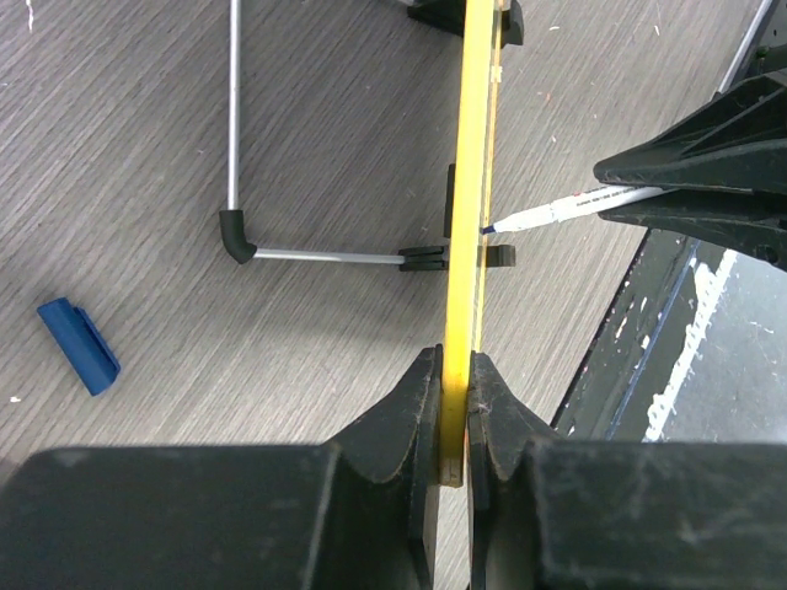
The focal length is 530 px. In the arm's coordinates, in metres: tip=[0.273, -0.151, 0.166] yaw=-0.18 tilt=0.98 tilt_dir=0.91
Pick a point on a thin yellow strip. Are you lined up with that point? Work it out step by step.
Thin yellow strip: pixel (480, 23)
Spot straight below the gripper: (285, 322)
Error right in the image ≈ -0.015 m (as if seen from straight overhead; perspective puts the point's pixel right of the landing spot)
Error up in the image ≈ 0.077 m
Image right, in the arm's axes = (cos(yaw), sin(yaw)) = (cos(-0.18), sin(-0.18)) = (0.984, -0.179)
Image up, in the arm's axes = (-sin(yaw), cos(yaw)) = (0.179, 0.984)
Move = error right × image right + error up × image up = -0.015 × (0.984, -0.179) + 0.077 × (0.179, 0.984) = (-0.001, 0.078) m
New position = tip + move = (0.273, -0.151) + (-0.001, 0.078) = (0.272, -0.073) m
Length of the move = √((-0.001)² + 0.078²) = 0.078 m
Lined up (within 0.02 m)? 0.078 ≥ 0.02, so no
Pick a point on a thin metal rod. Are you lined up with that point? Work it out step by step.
Thin metal rod: pixel (284, 255)
Spot straight below the gripper: (285, 322)
Error right in the image ≈ -0.001 m
Error up in the image ≈ 0.034 m
Image right, in the arm's axes = (cos(yaw), sin(yaw)) = (cos(-0.18), sin(-0.18)) = (0.984, -0.179)
Image up, in the arm's axes = (-sin(yaw), cos(yaw)) = (0.179, 0.984)
Move = error right × image right + error up × image up = -0.001 × (0.984, -0.179) + 0.034 × (0.179, 0.984) = (0.005, 0.034) m
New position = tip + move = (0.273, -0.151) + (0.005, 0.034) = (0.278, -0.117) m
Length of the move = √(0.005² + 0.034²) = 0.034 m
Lined up (within 0.02 m)? 0.034 ≥ 0.02, so no
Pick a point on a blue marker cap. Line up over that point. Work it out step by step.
Blue marker cap: pixel (85, 347)
Spot straight below the gripper: (285, 322)
Error right in the image ≈ -0.086 m
Error up in the image ≈ -0.007 m
Image right, in the arm's axes = (cos(yaw), sin(yaw)) = (cos(-0.18), sin(-0.18)) = (0.984, -0.179)
Image up, in the arm's axes = (-sin(yaw), cos(yaw)) = (0.179, 0.984)
Move = error right × image right + error up × image up = -0.086 × (0.984, -0.179) + (-0.007) × (0.179, 0.984) = (-0.086, 0.009) m
New position = tip + move = (0.273, -0.151) + (-0.086, 0.009) = (0.187, -0.142) m
Length of the move = √((-0.086)² + 0.009²) = 0.086 m
Lined up already (within 0.02 m)? 0.086 ≥ 0.02, so no
